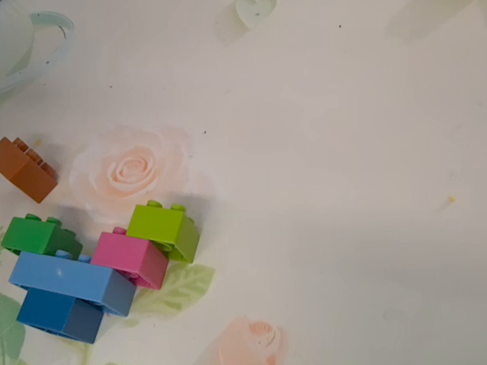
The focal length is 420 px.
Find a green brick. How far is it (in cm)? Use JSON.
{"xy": [161, 225], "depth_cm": 24.6}
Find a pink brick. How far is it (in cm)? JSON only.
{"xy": [124, 253], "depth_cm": 24.3}
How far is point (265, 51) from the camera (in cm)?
32.3
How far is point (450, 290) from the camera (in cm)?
23.5
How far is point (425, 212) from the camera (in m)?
0.254
